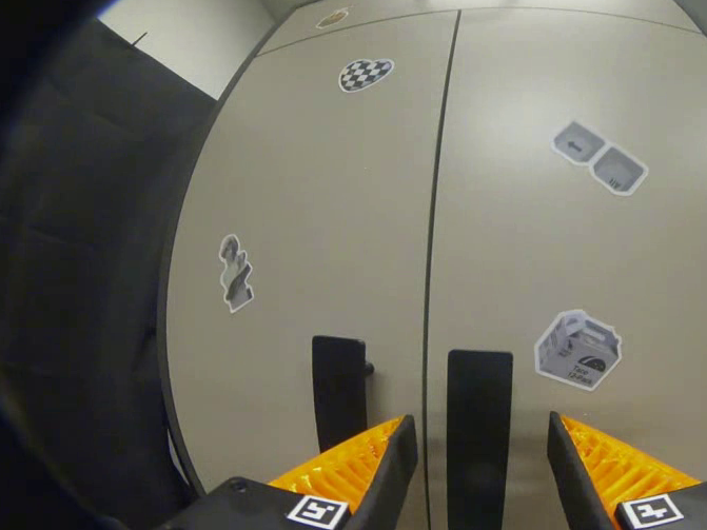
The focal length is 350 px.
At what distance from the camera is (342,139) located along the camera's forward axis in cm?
28.0

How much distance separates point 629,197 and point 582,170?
0.131ft

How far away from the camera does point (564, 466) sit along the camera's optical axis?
85 millimetres

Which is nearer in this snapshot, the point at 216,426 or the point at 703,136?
the point at 703,136

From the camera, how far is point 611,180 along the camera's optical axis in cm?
17.0

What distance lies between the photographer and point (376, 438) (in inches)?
5.09

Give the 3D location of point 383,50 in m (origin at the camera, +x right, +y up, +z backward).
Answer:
(0.004, 0.261, -0.299)

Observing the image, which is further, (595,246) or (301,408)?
(301,408)

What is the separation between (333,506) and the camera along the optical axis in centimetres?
7.3

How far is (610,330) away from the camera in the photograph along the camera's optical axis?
15.3 centimetres

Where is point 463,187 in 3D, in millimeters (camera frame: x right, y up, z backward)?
(73, 62, -219)

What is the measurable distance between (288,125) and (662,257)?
346 mm

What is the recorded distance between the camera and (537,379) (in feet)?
0.55

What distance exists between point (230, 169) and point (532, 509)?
42.3 centimetres

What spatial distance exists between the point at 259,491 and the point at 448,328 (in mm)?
157

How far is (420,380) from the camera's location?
201mm

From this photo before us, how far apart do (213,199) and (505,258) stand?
0.29 metres

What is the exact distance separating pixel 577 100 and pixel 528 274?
16.9 centimetres

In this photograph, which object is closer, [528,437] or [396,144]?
[528,437]

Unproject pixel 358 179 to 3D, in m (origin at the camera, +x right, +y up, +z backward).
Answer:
(0.001, 0.075, -0.261)

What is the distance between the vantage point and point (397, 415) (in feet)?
0.67
